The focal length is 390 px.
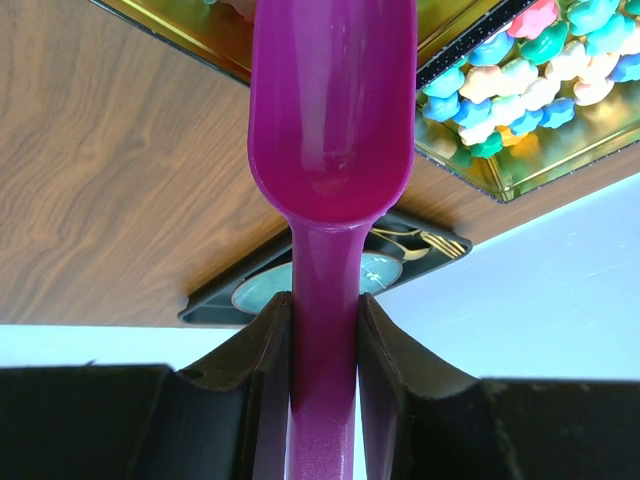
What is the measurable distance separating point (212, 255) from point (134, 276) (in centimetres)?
9.2

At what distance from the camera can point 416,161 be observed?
32.4cm

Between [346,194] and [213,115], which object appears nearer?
[346,194]

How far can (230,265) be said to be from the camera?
0.447 m

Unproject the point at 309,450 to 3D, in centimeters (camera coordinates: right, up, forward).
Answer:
(-0.6, -6.3, 12.1)

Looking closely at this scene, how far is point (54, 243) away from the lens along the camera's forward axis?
13.03 inches

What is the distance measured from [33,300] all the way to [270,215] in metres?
0.297

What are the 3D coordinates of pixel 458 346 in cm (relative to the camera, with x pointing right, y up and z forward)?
(18.3, -14.0, 54.9)

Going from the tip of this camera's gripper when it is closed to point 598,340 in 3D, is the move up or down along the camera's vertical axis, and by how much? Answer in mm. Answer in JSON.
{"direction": "down", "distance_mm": 88}

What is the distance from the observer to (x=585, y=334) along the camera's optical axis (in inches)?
17.67

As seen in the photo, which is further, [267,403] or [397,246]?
[397,246]

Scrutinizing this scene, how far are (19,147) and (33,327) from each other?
419 mm

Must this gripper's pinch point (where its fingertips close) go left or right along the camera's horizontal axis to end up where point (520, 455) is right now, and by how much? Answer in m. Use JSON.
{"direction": "right", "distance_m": 0.016}

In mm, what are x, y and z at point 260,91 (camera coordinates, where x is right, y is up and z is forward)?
(-19, 44, 112)

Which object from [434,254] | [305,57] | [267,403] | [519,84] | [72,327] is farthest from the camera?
[72,327]

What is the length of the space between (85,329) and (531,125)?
635 mm

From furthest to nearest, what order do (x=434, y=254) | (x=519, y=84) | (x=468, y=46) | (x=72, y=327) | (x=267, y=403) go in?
(x=72, y=327)
(x=434, y=254)
(x=519, y=84)
(x=468, y=46)
(x=267, y=403)

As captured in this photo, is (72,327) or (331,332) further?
(72,327)

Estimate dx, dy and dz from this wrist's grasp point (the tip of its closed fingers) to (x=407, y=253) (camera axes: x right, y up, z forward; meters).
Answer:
(0.099, 0.009, 0.332)

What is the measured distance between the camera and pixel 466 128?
26.7 cm

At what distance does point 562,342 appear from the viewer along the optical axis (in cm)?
46.3

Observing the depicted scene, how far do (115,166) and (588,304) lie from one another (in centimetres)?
49.8

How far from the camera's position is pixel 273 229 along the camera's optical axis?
385mm

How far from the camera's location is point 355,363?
122mm

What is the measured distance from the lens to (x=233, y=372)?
0.234ft

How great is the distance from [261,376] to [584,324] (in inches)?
19.52

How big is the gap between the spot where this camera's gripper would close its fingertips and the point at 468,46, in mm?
113
